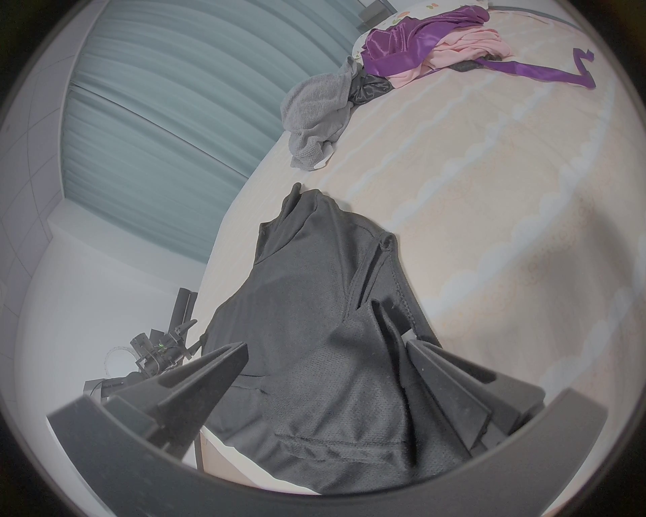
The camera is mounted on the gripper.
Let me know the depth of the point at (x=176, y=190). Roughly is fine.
about 1392 millimeters
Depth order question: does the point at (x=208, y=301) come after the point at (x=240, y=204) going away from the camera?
no
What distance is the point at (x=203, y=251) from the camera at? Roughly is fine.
about 2164 millimeters
